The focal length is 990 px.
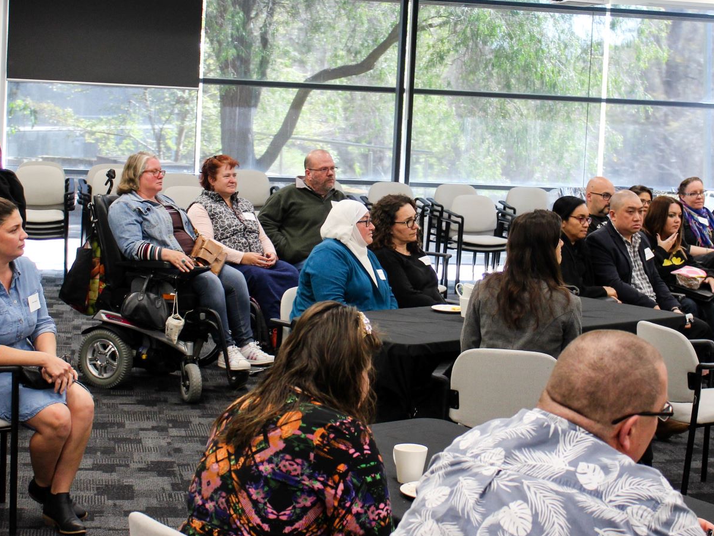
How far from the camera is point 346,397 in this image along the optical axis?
212 cm

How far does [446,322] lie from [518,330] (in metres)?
0.72

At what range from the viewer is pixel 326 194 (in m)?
6.91

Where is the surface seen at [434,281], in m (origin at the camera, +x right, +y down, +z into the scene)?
(0.41, 0.07, 5.30)

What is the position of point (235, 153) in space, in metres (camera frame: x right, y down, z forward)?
(-1.26, -1.19, 10.34)

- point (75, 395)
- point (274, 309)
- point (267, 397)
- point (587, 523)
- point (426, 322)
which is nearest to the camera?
point (587, 523)

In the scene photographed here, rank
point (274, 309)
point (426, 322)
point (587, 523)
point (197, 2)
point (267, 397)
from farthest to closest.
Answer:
point (197, 2)
point (274, 309)
point (426, 322)
point (267, 397)
point (587, 523)

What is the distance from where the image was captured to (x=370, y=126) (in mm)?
10526

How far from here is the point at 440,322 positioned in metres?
4.47

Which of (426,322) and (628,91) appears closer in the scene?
(426,322)

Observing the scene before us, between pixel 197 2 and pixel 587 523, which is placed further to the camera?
pixel 197 2

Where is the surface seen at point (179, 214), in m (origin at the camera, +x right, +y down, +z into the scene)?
(-1.06, -0.32, 5.98)

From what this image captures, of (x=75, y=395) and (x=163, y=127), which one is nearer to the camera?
(x=75, y=395)

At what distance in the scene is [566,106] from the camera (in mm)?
10748

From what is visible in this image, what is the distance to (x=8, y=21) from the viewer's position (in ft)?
31.3

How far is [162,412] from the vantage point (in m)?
5.21

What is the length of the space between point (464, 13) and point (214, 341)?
562 centimetres

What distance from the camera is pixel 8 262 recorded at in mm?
3635

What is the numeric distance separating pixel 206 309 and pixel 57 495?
6.58 feet

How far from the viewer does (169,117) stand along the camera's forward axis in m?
10.1

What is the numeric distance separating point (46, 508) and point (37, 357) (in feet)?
1.79

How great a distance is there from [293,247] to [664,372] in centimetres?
515

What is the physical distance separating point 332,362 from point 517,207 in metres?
7.98
